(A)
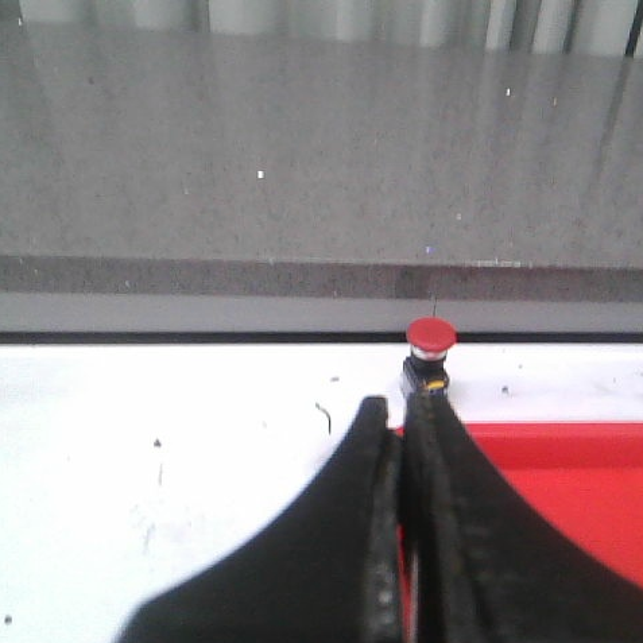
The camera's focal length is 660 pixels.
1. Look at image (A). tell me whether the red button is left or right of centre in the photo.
right
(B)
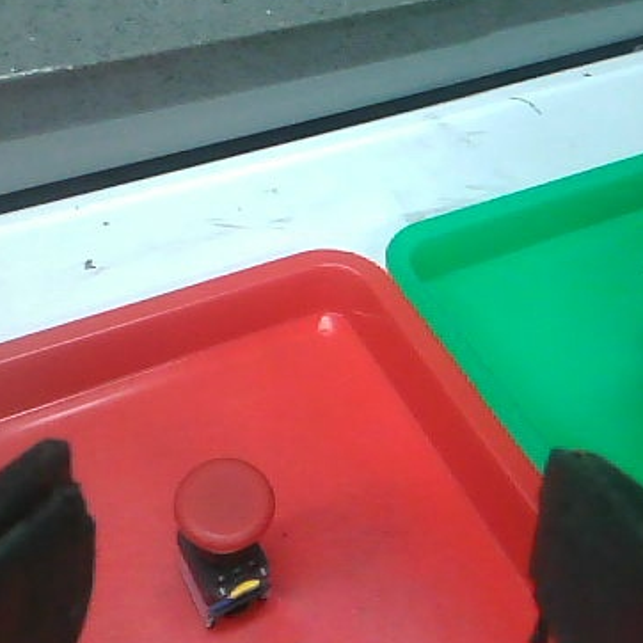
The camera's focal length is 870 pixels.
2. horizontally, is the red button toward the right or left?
left
